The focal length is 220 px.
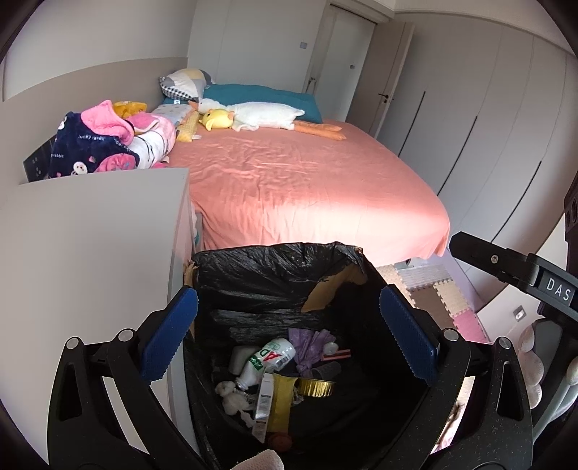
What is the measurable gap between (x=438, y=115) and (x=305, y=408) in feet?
8.255

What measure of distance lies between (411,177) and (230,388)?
1575 millimetres

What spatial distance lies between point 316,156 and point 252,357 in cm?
112.5

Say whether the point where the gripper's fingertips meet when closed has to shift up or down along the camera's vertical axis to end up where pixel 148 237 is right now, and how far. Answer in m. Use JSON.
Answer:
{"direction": "up", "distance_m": 0.026}

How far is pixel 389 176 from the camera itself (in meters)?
1.275

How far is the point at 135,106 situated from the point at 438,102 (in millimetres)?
2515

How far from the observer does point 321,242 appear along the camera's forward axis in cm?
97.6

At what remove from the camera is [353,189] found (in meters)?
1.046

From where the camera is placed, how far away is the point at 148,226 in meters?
0.241

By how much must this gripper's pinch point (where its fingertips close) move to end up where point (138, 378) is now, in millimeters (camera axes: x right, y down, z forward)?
(-44, 9, -88)

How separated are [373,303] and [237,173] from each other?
30.28 inches

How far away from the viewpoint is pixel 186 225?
34.3 cm

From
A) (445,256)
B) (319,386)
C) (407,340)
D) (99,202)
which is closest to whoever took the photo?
(407,340)

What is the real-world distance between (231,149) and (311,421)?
1.170 metres

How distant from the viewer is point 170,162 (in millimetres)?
860

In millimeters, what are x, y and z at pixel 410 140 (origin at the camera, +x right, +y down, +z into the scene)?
(1367, -1017, 2119)

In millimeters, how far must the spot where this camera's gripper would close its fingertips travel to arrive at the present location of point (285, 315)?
403

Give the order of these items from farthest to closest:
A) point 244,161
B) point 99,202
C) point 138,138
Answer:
point 244,161 > point 138,138 > point 99,202

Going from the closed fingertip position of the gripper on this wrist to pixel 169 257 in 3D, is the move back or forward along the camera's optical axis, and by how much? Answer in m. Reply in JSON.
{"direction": "forward", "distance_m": 0.088}

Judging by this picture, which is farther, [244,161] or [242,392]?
[244,161]

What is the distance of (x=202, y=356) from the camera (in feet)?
1.072

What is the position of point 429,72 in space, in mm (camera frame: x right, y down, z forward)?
(1533, -1741, 1628)

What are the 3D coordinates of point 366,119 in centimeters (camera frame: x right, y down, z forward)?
(102.6, -147.8, 261.0)

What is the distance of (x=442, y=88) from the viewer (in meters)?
1.543

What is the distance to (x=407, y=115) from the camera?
6.872 ft

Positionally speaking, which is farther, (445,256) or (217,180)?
(445,256)

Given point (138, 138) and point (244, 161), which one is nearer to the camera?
point (138, 138)
